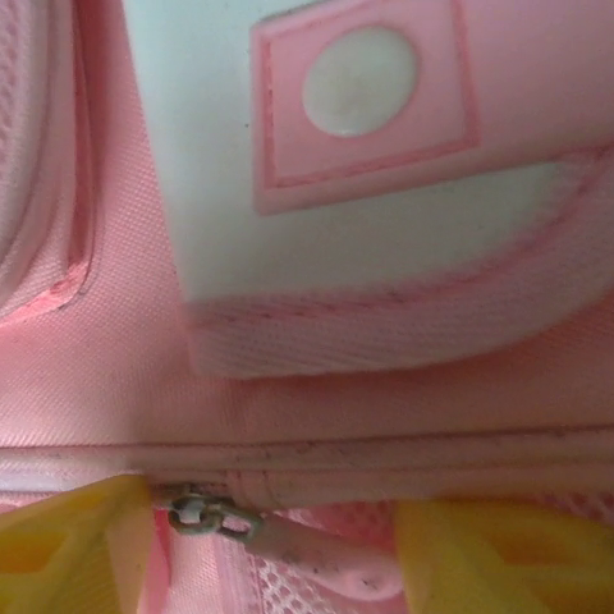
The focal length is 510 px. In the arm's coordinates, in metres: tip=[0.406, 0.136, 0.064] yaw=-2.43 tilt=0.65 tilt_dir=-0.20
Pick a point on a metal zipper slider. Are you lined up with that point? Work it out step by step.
Metal zipper slider: at (197, 514)
Going straight down, the gripper lands at: (269, 498)
Error right in the image ≈ -0.008 m
Error up in the image ≈ 0.000 m
Image right, in the arm's axes = (cos(yaw), sin(yaw)) = (cos(-2.43), sin(-2.43)) = (-0.757, -0.653)
Image up, in the arm's axes = (-sin(yaw), cos(yaw)) = (0.653, -0.757)
Move = error right × image right + error up × image up = -0.008 × (-0.757, -0.653) + 0.000 × (0.653, -0.757) = (0.006, 0.005) m
Goal = tip + move = (0.406, 0.136) + (0.006, 0.005) = (0.412, 0.141) m
Distance to move = √(0.006² + 0.005²) = 0.008 m
Lined up (within 0.02 m)? 0.008 < 0.02, so yes
